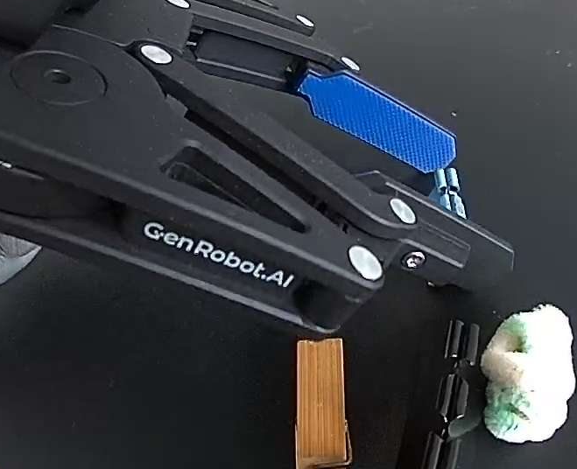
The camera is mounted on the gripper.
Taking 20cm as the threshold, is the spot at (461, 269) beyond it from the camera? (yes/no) No
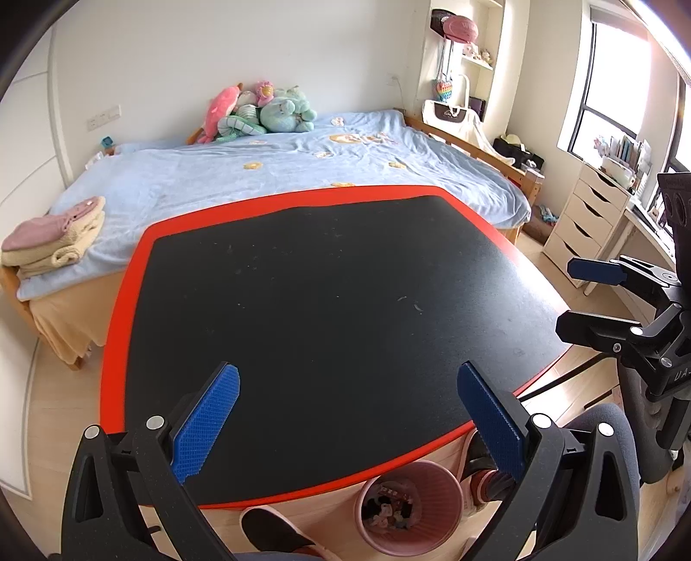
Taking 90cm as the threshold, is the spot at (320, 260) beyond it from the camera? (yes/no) No
